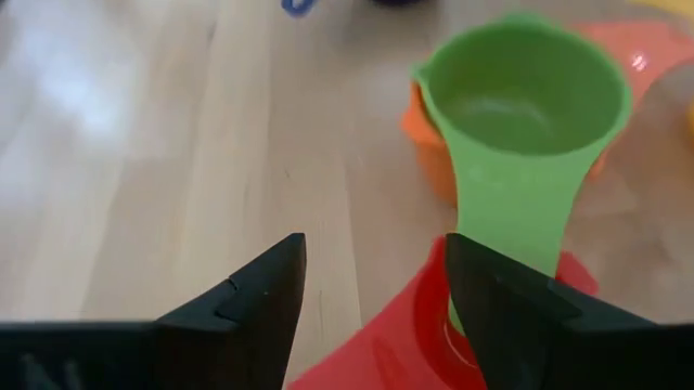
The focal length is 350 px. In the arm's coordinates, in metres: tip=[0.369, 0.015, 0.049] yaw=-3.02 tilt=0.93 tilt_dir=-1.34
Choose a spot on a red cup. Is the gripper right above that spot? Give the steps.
Red cup: at (396, 347)
Where the gripper would land: (387, 305)
Gap right in the picture ~ 0.003 m
Gap up in the picture ~ -0.022 m
Picture right, in the arm's axes = (cos(yaw), sin(yaw)) = (cos(-3.02), sin(-3.02)) = (-0.993, -0.121)
Picture up, in the arm's axes = (-sin(yaw), cos(yaw)) = (0.121, -0.993)
Move = gap right * picture right + gap up * picture up = 0.003 * (-0.993, -0.121) + (-0.022) * (0.121, -0.993) = (-0.006, 0.021) m
Target = tip + move = (0.369, 0.015) + (-0.006, 0.021) = (0.363, 0.036) m
Length of the move = sqrt((-0.006)**2 + 0.021**2) = 0.022 m
Lined up (within 0.02 m)? 0.022 >= 0.02, so no
